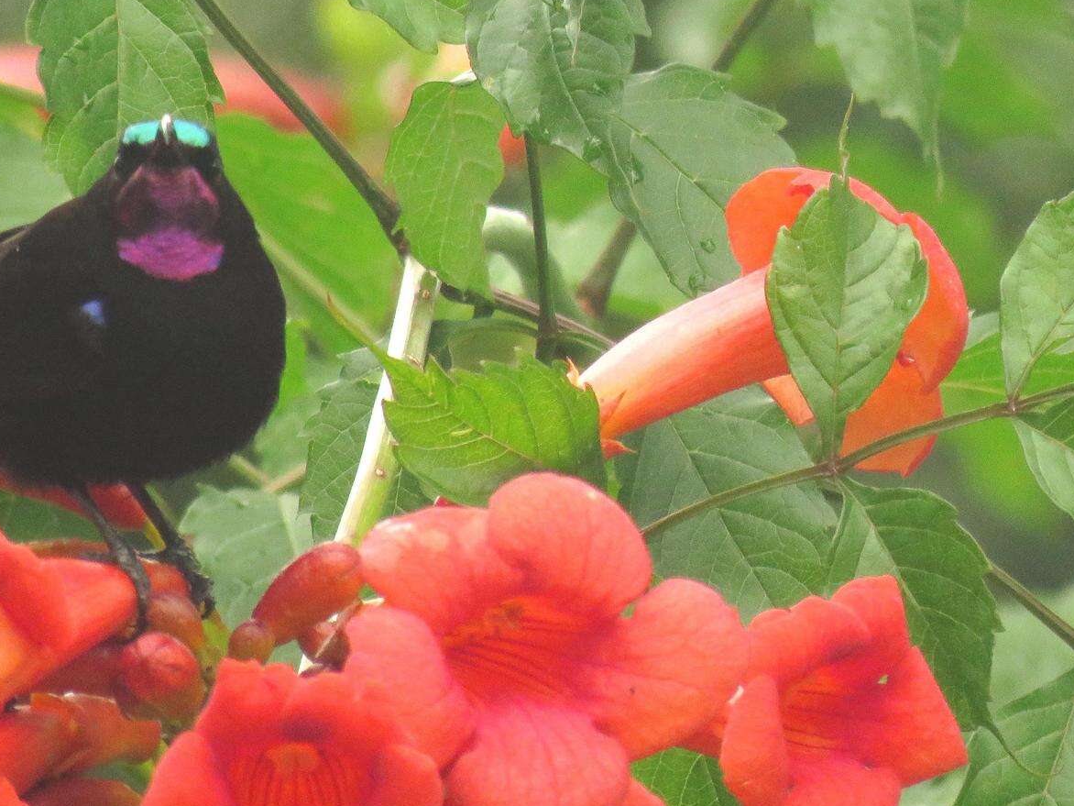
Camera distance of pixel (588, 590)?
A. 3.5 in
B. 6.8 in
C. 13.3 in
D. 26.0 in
C

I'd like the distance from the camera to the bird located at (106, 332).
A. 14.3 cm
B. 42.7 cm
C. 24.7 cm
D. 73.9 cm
B

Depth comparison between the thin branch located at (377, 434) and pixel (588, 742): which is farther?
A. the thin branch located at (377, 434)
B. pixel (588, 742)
A

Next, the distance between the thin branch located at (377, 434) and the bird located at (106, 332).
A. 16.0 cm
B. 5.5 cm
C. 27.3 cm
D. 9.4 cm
B

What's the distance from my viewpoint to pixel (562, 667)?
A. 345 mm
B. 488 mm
A

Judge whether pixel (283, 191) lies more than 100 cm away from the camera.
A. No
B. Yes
A

